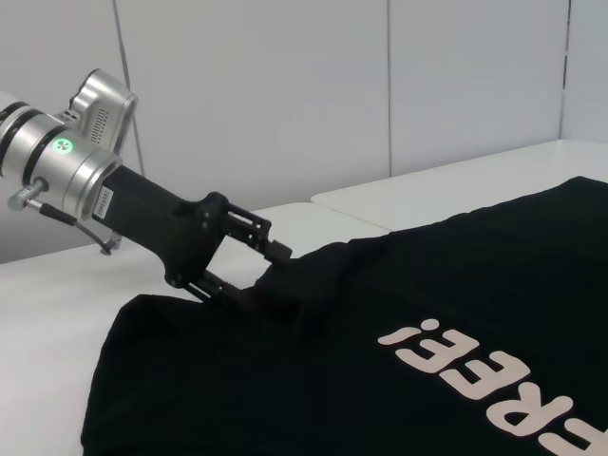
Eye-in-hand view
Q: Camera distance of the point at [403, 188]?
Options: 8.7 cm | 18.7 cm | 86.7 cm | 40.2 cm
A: 86.7 cm
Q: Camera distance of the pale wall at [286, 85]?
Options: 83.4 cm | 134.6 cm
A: 83.4 cm
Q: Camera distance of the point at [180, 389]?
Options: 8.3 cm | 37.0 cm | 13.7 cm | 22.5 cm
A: 37.0 cm
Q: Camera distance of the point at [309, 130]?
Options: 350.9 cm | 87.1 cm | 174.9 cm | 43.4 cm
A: 87.1 cm
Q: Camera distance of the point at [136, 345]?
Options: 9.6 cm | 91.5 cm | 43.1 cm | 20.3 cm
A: 43.1 cm
